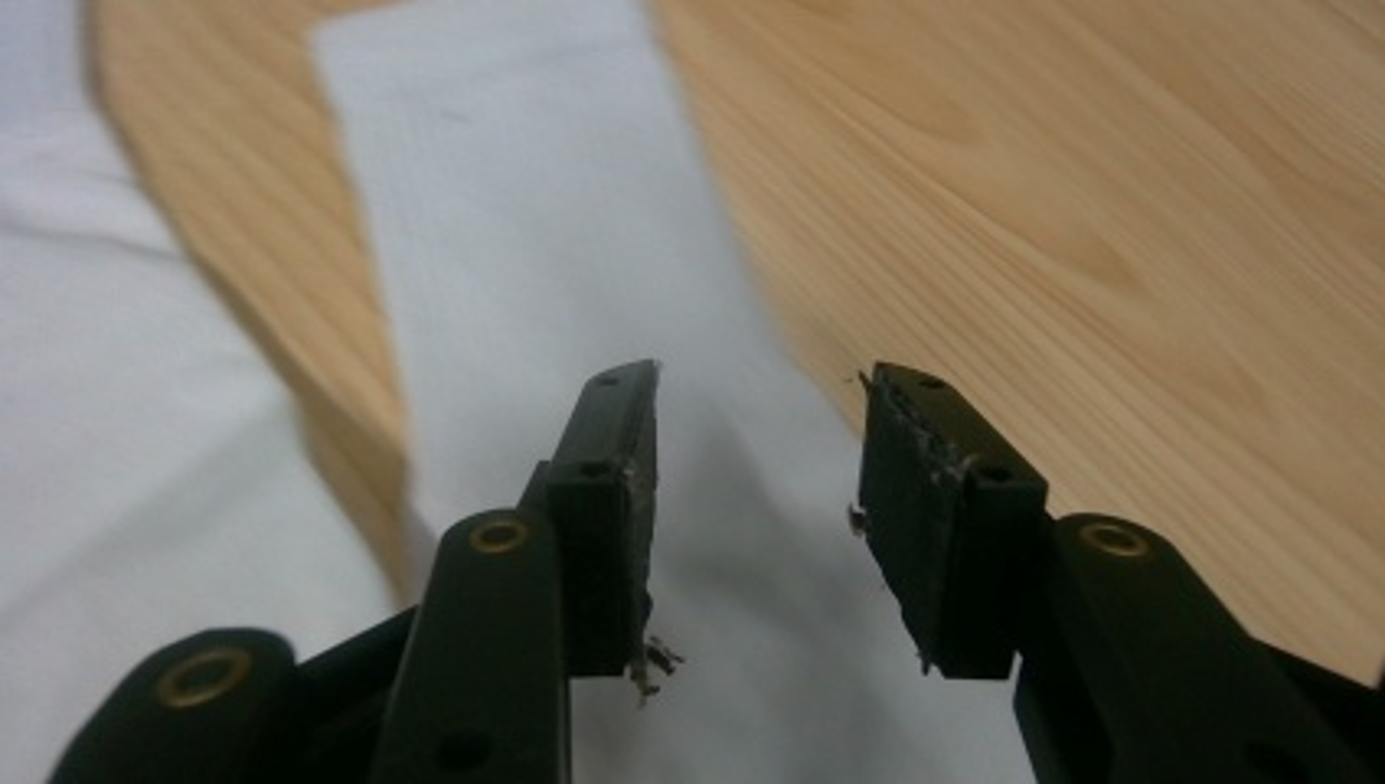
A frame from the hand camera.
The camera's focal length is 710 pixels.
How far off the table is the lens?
134 mm
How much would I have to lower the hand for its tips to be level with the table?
26 mm
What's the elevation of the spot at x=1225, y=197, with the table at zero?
0 mm
